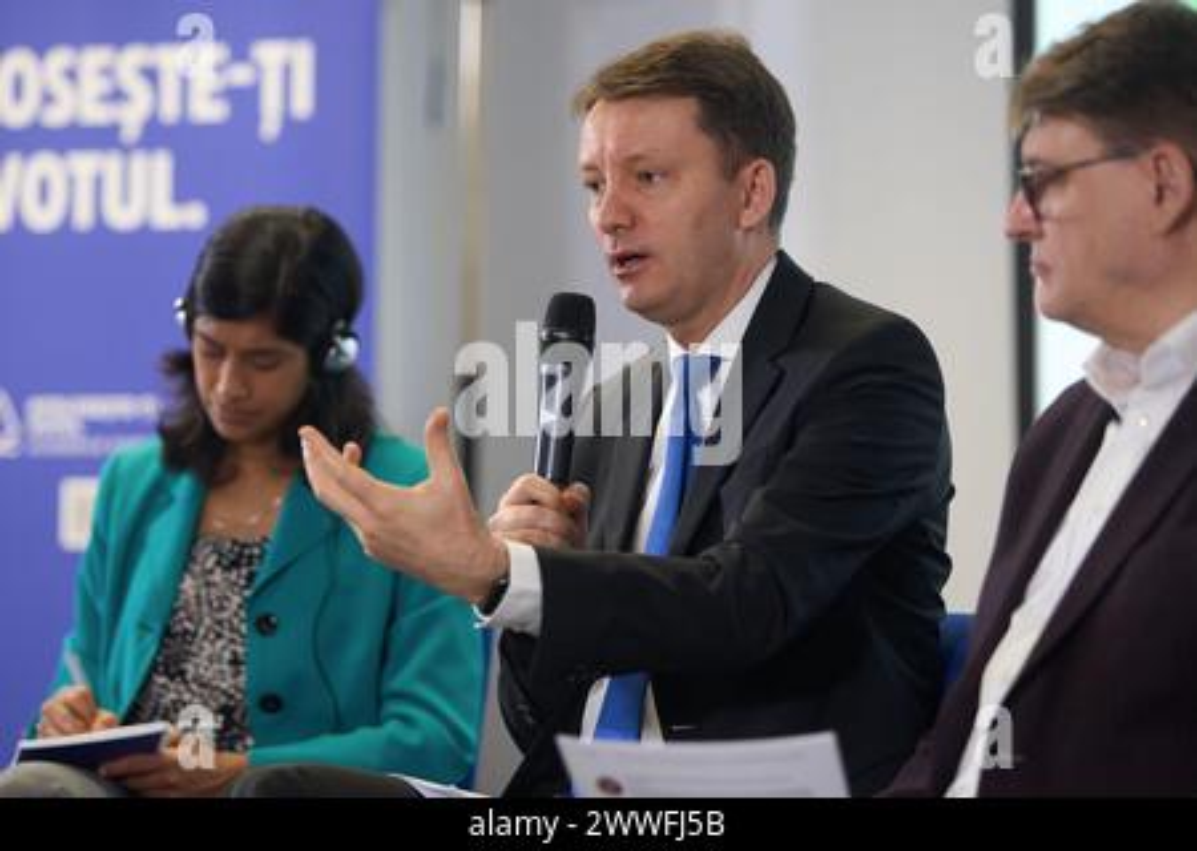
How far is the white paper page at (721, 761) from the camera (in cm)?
209.7
